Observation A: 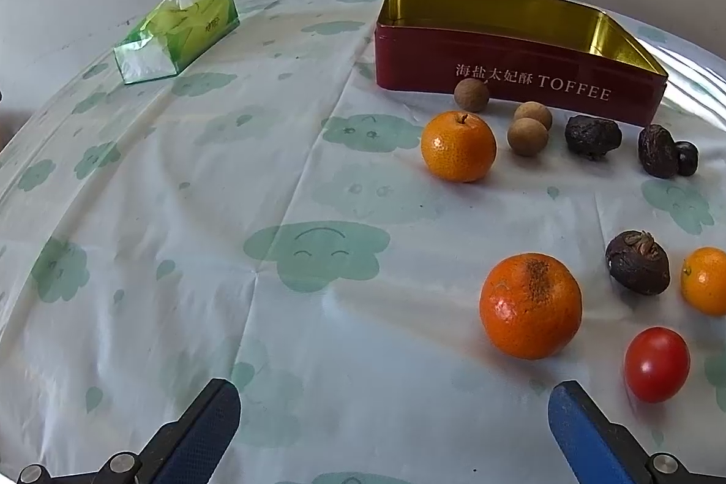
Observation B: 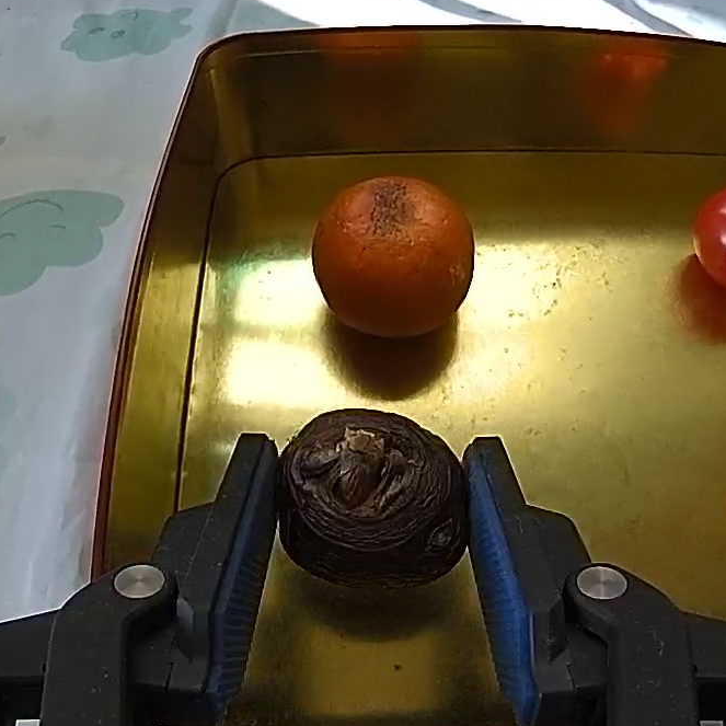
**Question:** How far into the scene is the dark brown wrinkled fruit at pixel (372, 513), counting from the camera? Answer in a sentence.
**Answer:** From the look of it, the dark brown wrinkled fruit at pixel (372, 513) is 107 millimetres from the camera.

